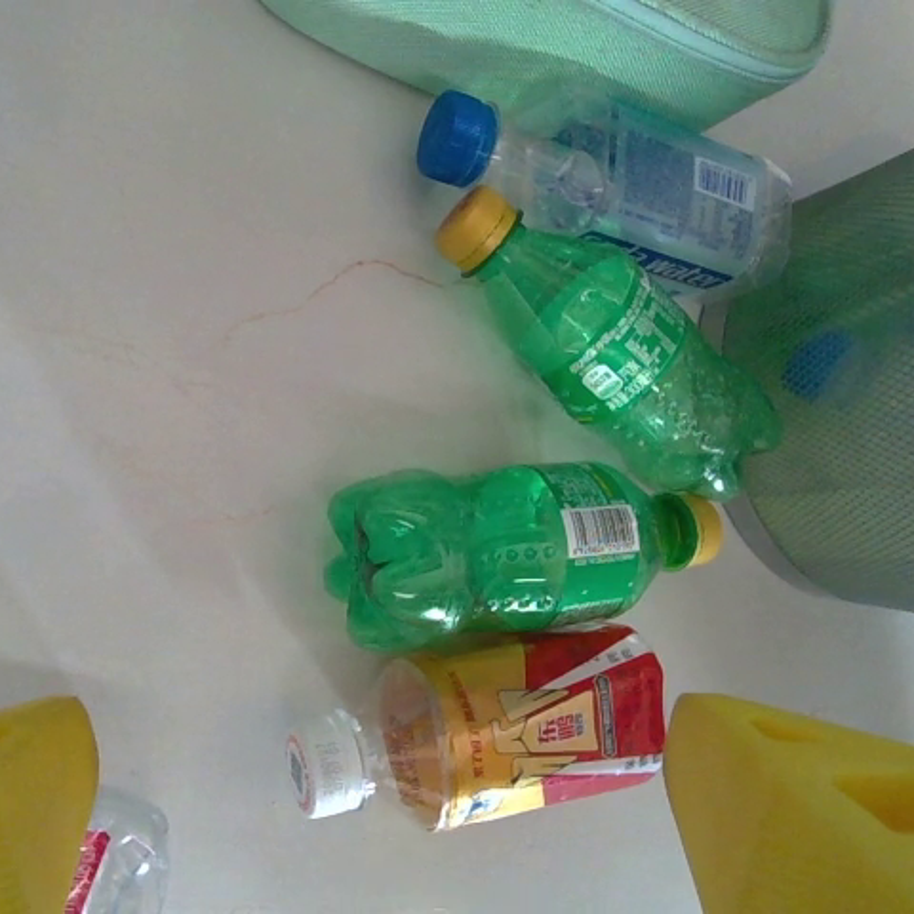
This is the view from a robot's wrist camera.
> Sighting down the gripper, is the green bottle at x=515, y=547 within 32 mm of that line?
No.
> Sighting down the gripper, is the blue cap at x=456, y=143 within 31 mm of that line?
No.
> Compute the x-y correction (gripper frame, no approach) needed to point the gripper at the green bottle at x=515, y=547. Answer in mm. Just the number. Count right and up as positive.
(47, -64)
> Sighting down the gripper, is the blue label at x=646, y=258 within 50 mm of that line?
No.
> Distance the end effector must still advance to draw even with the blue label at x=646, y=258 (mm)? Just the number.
241
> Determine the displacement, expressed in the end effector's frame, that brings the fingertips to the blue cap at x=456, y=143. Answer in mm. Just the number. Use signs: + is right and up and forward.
(30, 57, 228)
